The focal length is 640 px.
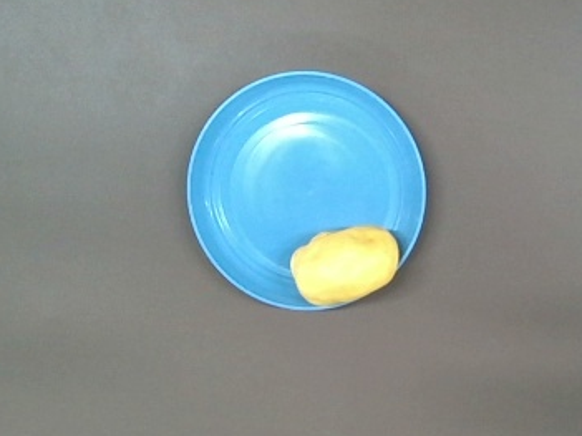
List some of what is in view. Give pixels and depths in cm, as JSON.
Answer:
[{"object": "potato", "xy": [345, 266], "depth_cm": 51.3}, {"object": "plate", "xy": [286, 178], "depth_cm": 56.4}]

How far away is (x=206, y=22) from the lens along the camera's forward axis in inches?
22.27

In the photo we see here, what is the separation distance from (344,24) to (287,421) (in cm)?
35.7

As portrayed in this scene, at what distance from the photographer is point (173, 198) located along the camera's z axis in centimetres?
58.5

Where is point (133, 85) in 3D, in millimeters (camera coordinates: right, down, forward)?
(-133, -113, 581)

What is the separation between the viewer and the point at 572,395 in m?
0.55

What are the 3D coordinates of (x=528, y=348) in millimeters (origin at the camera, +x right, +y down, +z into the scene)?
(212, 118, 549)

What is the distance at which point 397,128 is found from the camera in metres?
0.54

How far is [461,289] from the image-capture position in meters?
0.55

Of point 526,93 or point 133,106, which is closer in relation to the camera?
point 526,93

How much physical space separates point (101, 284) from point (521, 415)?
398mm

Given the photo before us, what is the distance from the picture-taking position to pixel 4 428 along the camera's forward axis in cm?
63.2

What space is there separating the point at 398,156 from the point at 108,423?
0.36 meters

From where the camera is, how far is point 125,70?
581 millimetres

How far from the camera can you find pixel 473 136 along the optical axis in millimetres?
540

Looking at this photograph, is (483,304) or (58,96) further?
(58,96)

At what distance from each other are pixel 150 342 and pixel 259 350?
0.327 ft
